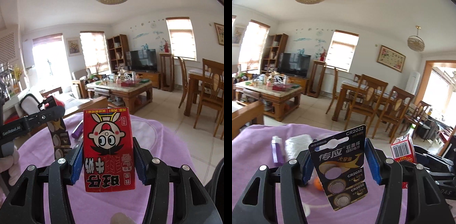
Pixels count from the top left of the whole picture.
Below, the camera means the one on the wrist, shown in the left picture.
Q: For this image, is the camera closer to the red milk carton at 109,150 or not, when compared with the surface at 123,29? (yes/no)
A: Yes
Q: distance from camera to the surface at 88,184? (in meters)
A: 0.085 meters
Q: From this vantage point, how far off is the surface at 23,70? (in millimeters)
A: 1412 millimeters
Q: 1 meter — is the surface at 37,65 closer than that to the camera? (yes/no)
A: No
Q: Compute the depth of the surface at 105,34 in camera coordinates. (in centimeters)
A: 358.2 centimeters
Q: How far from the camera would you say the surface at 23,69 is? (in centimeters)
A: 143.4 centimeters
